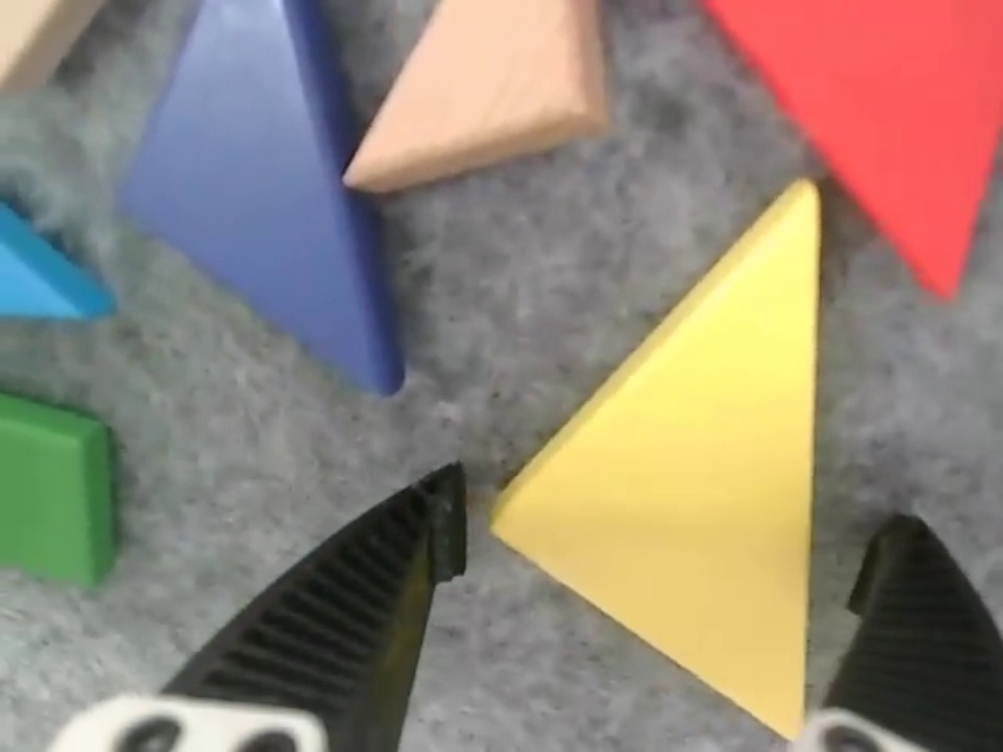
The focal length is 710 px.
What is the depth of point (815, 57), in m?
0.09
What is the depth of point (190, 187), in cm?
9.8
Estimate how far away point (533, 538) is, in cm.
11.8
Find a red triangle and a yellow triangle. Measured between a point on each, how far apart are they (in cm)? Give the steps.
Red triangle: pixel (878, 112), depth ≈ 8.6 cm
Yellow triangle: pixel (704, 456), depth ≈ 10.7 cm
Offset in the image plane ≈ 4.6 cm
Depth offset = 10.7 - 8.6 = 2.1 cm
Distance = sqrt(offset in the image plane^2 + depth offset^2) = sqrt(4.6^2 + 2.1^2) = 5.1 cm
